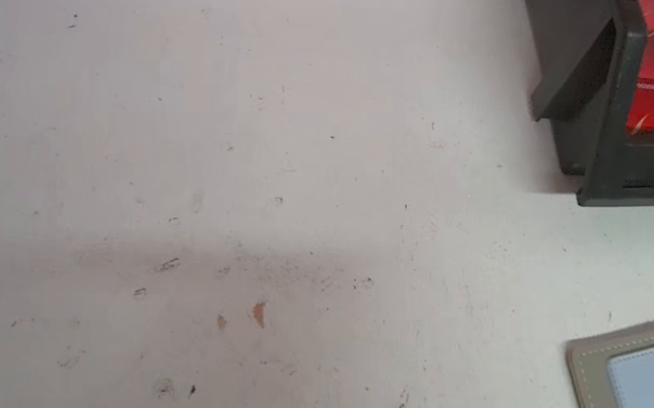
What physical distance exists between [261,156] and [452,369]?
0.354 feet

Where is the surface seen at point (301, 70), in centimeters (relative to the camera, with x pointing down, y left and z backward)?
(-5.5, 0.8, -24.4)

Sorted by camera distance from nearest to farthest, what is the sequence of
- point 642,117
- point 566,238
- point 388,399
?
point 388,399, point 566,238, point 642,117

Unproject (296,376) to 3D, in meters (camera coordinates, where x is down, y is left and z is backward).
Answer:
(0.055, 0.008, -0.195)

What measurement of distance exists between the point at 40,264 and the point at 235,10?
0.12 metres

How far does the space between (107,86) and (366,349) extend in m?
0.14

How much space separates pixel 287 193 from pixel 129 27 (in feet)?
0.31

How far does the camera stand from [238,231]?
0.21 metres

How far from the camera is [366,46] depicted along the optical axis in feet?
0.83

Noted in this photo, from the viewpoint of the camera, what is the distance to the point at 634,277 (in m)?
0.22

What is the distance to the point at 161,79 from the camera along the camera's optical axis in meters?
0.24

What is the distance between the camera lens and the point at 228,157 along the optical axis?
225mm

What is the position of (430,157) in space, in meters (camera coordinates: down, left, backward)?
(-0.019, -0.047, -0.233)

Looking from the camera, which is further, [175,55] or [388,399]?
[175,55]

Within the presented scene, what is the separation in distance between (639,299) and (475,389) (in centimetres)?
8.6

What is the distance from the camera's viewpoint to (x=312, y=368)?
0.643 feet

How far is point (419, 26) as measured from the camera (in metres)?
0.26

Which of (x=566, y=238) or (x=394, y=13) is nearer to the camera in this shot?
(x=566, y=238)

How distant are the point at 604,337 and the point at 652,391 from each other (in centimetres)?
2.6

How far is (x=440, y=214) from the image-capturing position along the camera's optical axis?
8.75 inches

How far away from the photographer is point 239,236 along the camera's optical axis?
21.3cm

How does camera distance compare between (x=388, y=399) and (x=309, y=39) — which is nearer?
(x=388, y=399)

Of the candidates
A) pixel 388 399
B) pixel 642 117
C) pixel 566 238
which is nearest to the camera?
pixel 388 399
